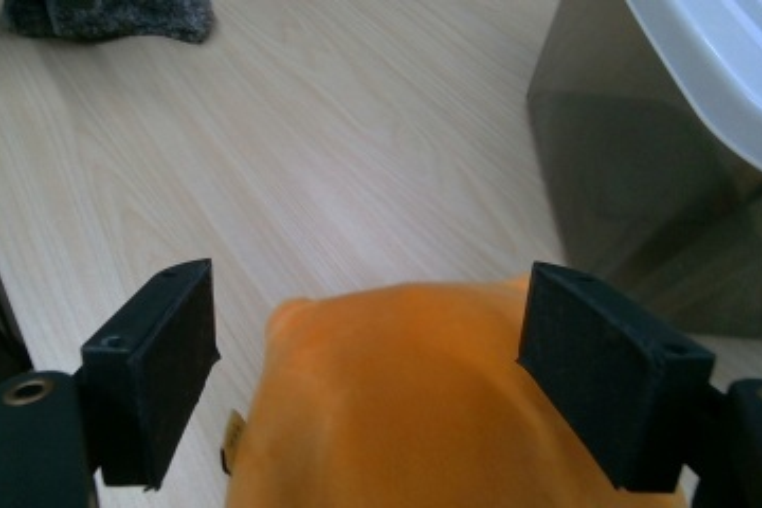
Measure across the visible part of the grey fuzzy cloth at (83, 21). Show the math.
Physical size ≈ 15.4 cm
Endpoints: (5, 21), (212, 21)
Size in pixels = 212 − 5 = 207 px
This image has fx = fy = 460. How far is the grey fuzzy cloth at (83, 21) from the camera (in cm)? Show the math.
Distance = focal length × physical size / size in pixels = 460 × 15.4 / 207 = 34.2 cm
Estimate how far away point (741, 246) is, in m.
0.170
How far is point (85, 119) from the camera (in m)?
0.303
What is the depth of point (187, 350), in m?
0.084
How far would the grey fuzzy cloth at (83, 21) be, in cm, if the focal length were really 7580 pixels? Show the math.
Distance = focal length × physical size / size in pixels = 7580 × 15.4 / 207 = 563.9 cm
